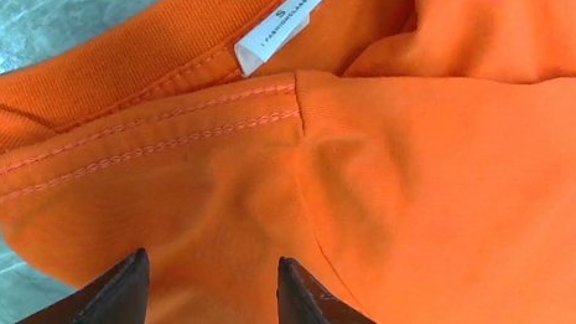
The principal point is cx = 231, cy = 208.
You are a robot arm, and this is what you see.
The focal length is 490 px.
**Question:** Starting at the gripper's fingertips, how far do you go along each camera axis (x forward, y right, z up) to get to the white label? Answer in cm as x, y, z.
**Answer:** -1.2, 2.2, 7.1

